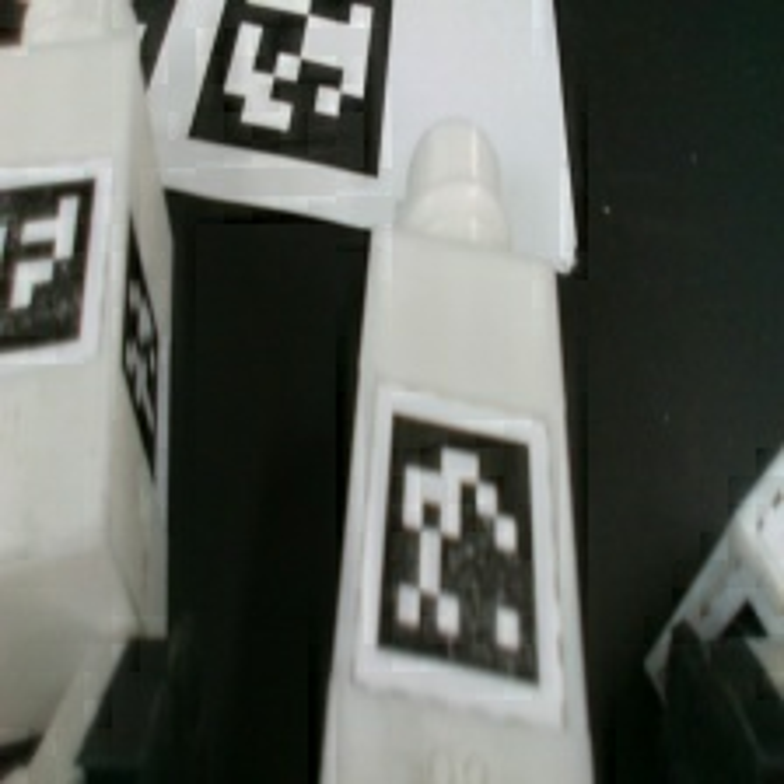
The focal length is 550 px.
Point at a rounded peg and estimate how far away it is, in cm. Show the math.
Pixel: (456, 169)
Opposite edges: (412, 172), (497, 189)
Size in pixels = √((497 - 412)² + (189 - 172)²) = 87 px
Actual size ≈ 1.6 cm
Depth = focal length · actual size / size in pixels = 550 · 1.6 / 87 = 10.1 cm
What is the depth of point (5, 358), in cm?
7.7
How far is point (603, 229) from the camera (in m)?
0.140
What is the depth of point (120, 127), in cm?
9.5
